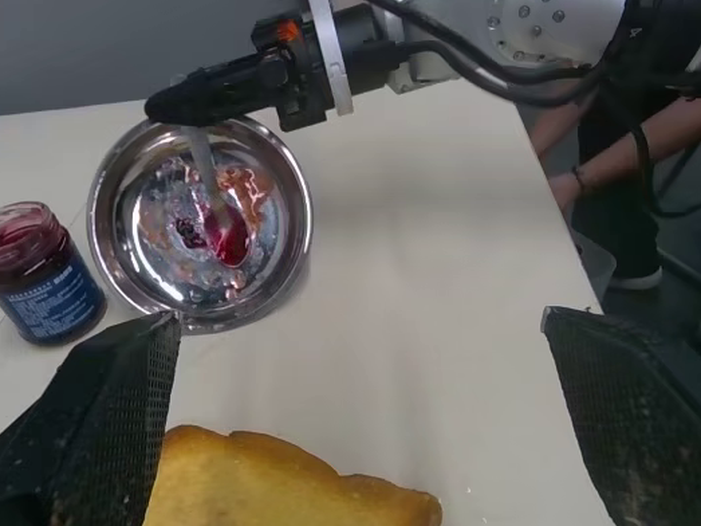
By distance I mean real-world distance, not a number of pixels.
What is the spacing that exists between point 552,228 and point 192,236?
0.239m

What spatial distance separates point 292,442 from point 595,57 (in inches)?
9.58

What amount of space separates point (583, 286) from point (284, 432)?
0.642ft

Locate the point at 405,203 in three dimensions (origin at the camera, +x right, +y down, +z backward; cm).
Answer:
(4.0, -4.4, -40.7)

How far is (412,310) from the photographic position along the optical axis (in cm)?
32.3

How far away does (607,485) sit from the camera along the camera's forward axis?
8.2 cm

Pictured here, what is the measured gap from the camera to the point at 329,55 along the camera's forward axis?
0.872 ft

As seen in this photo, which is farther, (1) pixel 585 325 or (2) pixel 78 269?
(2) pixel 78 269

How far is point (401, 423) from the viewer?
263 mm

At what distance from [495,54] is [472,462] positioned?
0.659ft

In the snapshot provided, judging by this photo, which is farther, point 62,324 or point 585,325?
point 62,324

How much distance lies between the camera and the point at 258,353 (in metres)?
0.307

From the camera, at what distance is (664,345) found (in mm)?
76

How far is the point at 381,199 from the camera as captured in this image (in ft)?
1.361

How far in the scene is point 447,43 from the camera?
0.888 feet

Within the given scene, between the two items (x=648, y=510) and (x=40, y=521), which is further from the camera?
(x=648, y=510)

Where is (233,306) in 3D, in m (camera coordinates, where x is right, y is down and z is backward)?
(-0.073, 0.028, -0.327)

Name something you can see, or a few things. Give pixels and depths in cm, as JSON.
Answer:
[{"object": "spoon", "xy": [216, 205], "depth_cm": 32.1}, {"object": "round steel dish", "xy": [113, 197], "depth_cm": 32.1}]
